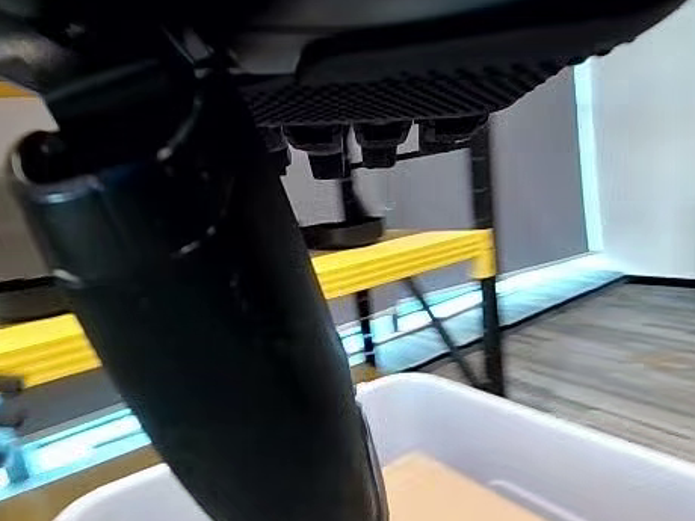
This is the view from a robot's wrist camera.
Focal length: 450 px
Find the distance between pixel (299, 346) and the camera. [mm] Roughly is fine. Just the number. 61
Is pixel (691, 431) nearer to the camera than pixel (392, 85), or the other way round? pixel (392, 85)
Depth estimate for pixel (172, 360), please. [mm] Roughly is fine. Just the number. 57
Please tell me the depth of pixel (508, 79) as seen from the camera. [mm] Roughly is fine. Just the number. 64
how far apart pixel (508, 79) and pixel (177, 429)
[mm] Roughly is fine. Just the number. 66
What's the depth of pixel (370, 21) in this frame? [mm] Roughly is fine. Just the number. 50
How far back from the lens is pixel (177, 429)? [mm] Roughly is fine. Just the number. 63
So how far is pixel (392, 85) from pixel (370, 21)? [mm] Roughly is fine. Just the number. 17
